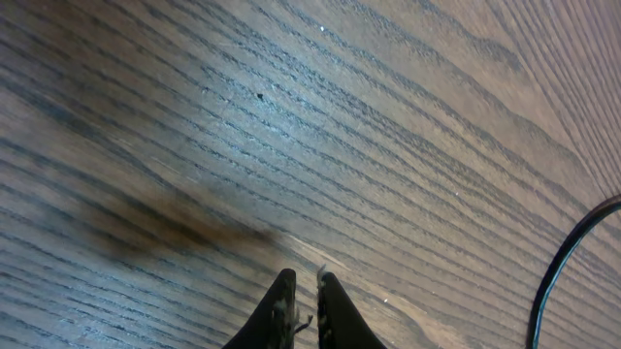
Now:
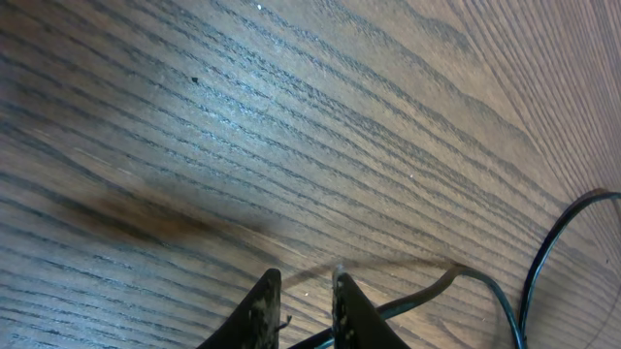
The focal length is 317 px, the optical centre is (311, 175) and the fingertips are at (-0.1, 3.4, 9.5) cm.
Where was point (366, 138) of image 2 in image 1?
[414, 155]
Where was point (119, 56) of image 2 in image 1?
[196, 73]
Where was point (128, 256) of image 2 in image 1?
[189, 260]
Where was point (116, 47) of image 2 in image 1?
[194, 65]
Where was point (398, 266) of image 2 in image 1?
[439, 284]
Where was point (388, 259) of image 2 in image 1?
[430, 277]
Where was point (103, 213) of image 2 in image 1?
[170, 218]
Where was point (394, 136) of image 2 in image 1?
[442, 154]
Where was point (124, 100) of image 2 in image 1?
[197, 113]
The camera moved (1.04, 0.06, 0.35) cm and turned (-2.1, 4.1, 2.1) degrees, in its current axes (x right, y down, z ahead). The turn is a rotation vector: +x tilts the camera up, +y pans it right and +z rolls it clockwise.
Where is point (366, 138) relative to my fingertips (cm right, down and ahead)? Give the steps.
In image 1: (414, 155)
Lens distortion: small
With the camera's turn undone = (414, 155) rotated by (2.1, -4.1, -2.1) degrees = (389, 141)
Shift in x = 389 - 366 = 23 px
Pixels from centre = 389 - 311 = 78 px
Depth = (focal length * move right - pixels from centre * move ahead) / shift = (317 * 1.04 - 78 * 0.35) / 23 = (329.68 - 27.3) / 23 = 302.38 / 23 = 13.1 cm
Right of the camera = (x - centre x) * depth / focal length = (366 - 311) * 13.1 / 317 = 2.3 cm
Down from the camera = (y - centre y) * depth / focal length = (138 - 175) * 13.1 / 317 = -1.5 cm
From the fingertips = (right, down, depth) - fingertips = (2.3, -1.5, 13.1) - (-0.1, 3.4, 9.5) = (2.4, -4.9, 3.6) cm
Between the fingers? no
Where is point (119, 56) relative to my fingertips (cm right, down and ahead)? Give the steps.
In image 1: (196, 73)
Lens distortion: small
With the camera's turn undone = (196, 73) rotated by (2.1, -4.1, -2.1) degrees = (164, 62)
Shift in x = 164 - 119 = 45 px
Pixels from centre = 164 - 311 = -147 px
Depth = (focal length * move right - pixels from centre * move ahead) / shift = (317 * 1.04 - (-147) * 0.35) / 45 = (329.68 - (-51.45)) / 45 = 381.13 / 45 = 8.5 cm
Right of the camera = (x - centre x) * depth / focal length = (119 - 311) * 8.5 / 317 = -5.1 cm
Down from the camera = (y - centre y) * depth / focal length = (56 - 175) * 8.5 / 317 = -3.2 cm
From the fingertips = (right, down, depth) - fingertips = (-5.1, -3.2, 8.5) - (-0.1, 3.4, 9.5) = (-5.0, -6.6, -1.0) cm
Between the fingers? no
